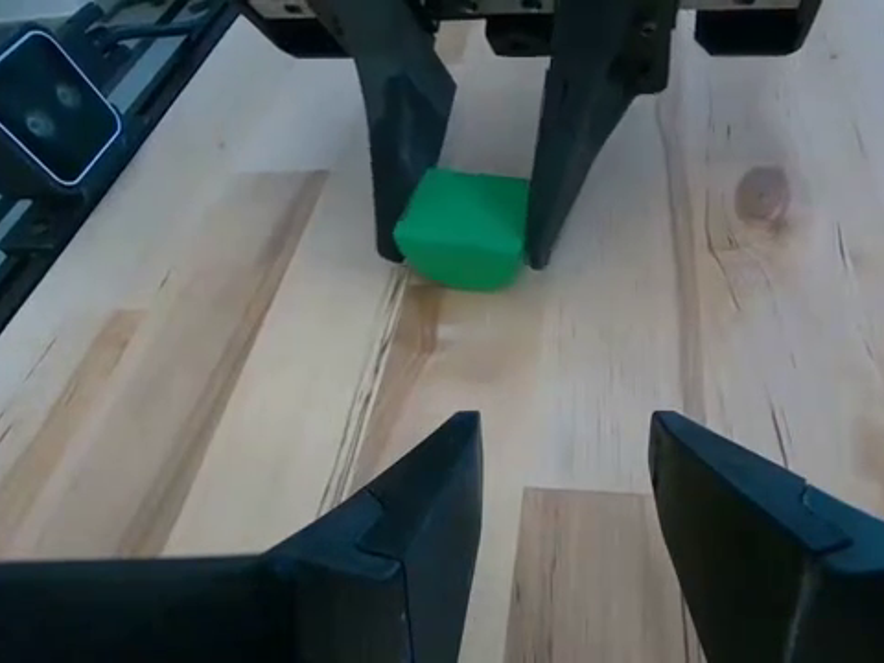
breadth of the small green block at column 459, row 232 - 36 mm
